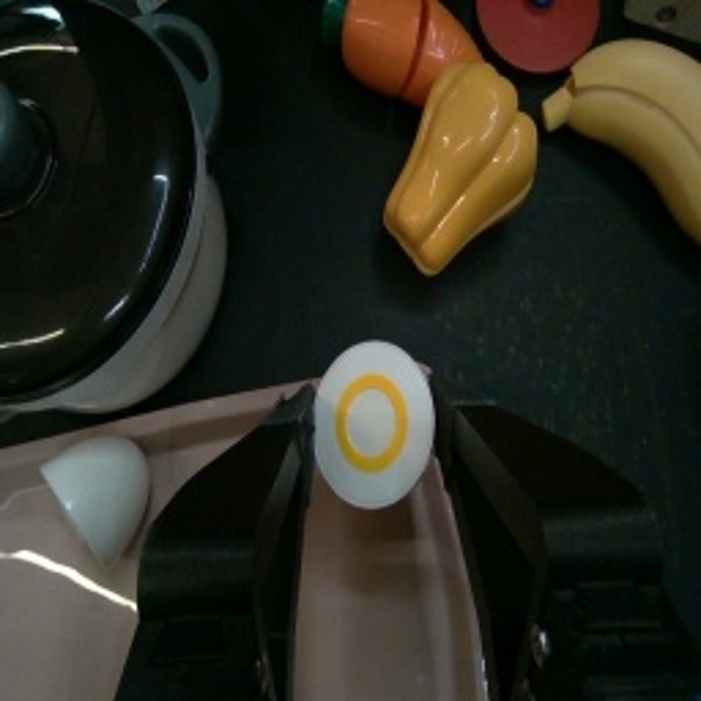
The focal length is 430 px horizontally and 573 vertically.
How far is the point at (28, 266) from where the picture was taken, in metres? 0.133 metres
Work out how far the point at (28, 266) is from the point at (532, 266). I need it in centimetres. 19.7 centimetres
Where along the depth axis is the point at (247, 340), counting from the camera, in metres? 0.197 metres
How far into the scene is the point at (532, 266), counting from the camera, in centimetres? 20.1 centimetres
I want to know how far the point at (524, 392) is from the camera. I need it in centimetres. 18.9 centimetres
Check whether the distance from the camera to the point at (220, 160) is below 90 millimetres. nope
